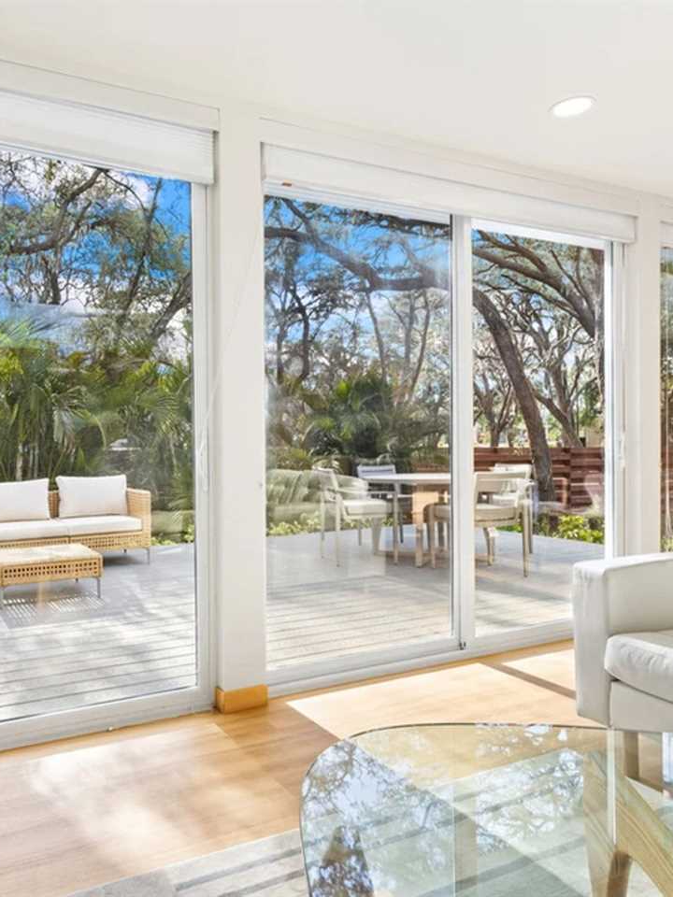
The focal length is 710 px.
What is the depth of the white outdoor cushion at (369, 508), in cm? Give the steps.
Edges: (342, 509), (390, 507)
Actual size ≈ 22.9 cm
Apparent size = √((390 - 342)² + (509 - 507)²) = 48 px
Depth = focal length × actual size / apparent size = 710 × 22.9 / 48 = 338.7 cm
